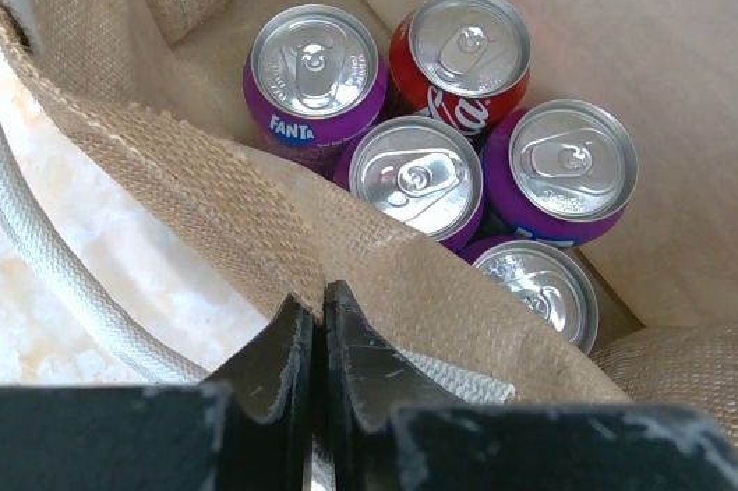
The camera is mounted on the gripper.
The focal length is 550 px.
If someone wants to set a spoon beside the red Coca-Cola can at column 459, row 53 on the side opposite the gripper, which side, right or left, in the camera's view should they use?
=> right
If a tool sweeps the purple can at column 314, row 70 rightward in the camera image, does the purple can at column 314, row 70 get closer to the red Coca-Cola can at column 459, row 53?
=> yes
